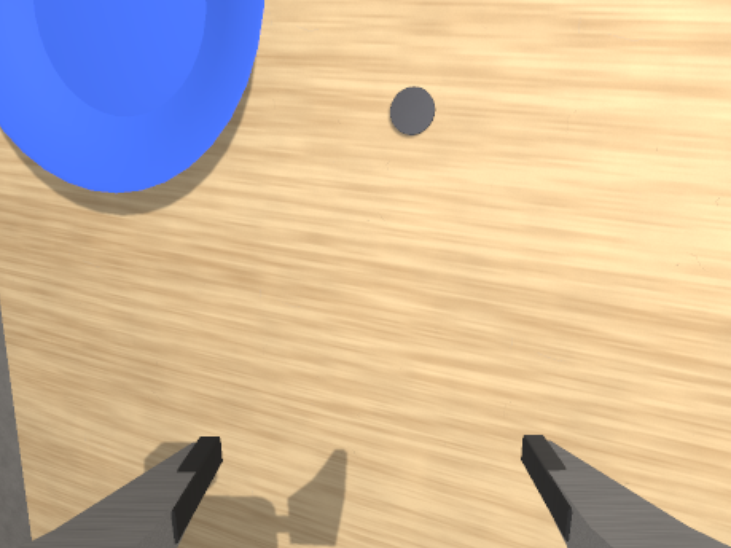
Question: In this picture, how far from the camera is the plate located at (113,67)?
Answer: About 0.272m

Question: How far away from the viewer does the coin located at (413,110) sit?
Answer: About 0.225m

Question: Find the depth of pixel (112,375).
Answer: About 0.338m

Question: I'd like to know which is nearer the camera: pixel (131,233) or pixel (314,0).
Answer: Pixel (314,0)

